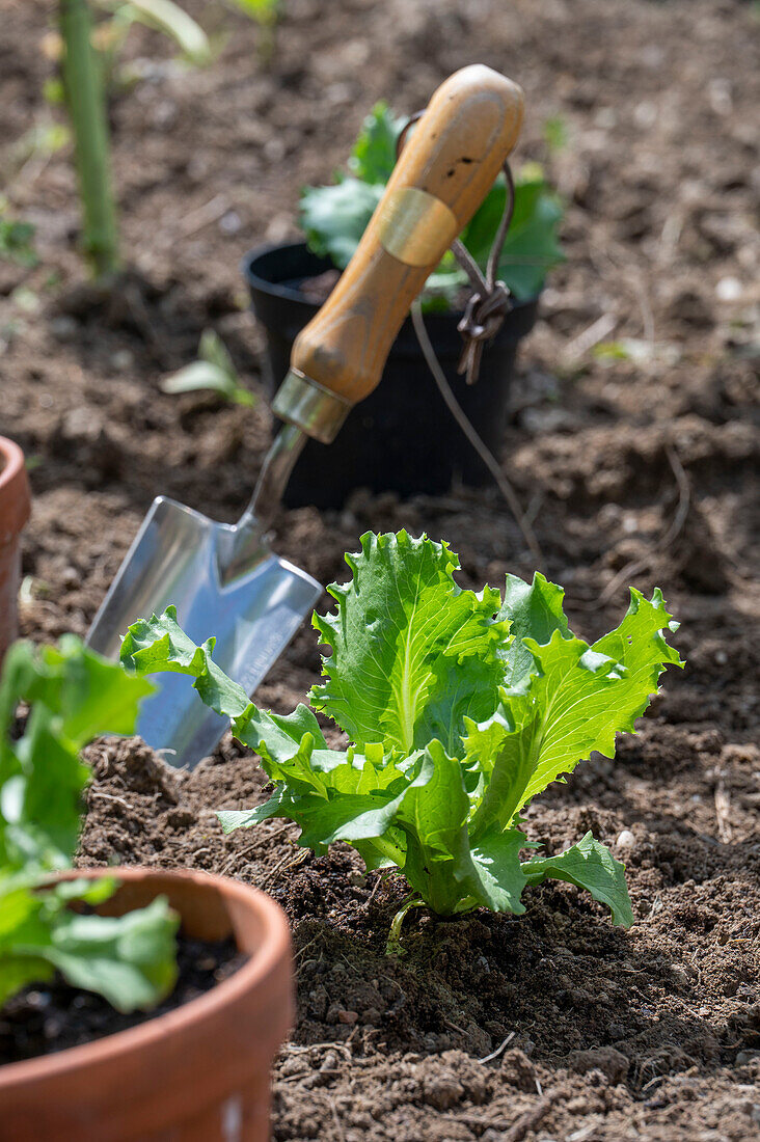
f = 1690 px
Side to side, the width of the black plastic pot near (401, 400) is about 5.3 in.
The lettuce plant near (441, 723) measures 5.7 in across.
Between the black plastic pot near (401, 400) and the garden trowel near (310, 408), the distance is 4.0 in.
